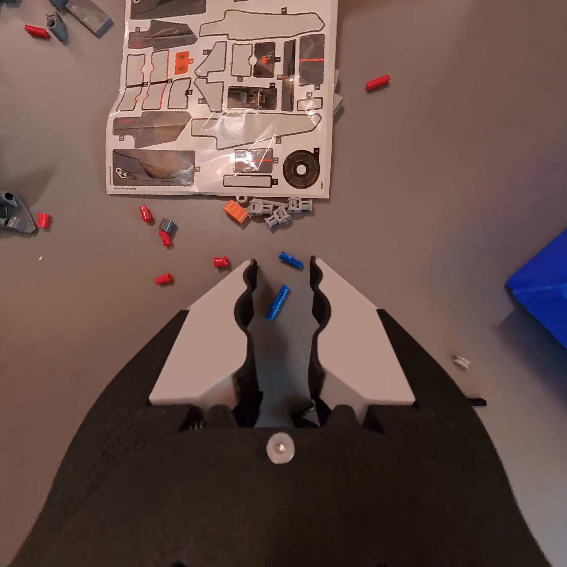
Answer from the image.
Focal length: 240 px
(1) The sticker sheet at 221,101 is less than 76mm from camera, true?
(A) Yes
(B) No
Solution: B
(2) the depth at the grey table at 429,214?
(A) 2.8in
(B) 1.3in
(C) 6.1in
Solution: C
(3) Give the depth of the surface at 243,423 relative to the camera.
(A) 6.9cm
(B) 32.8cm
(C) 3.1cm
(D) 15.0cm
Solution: D
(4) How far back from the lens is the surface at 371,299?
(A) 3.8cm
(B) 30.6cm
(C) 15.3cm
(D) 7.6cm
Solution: C
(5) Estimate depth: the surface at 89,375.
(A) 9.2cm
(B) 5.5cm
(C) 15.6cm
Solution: C
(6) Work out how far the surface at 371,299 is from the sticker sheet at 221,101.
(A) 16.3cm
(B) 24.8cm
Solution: A
